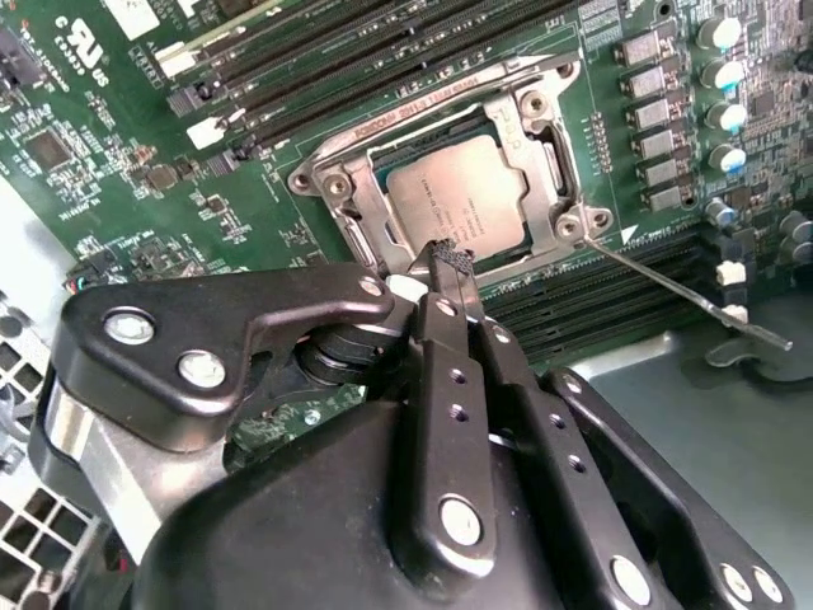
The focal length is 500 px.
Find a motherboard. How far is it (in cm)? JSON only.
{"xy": [116, 167], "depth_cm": 17.4}
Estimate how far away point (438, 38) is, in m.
0.151
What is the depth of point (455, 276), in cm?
14.8
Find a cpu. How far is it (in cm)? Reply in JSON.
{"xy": [457, 205], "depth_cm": 17.3}
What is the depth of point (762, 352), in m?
0.191
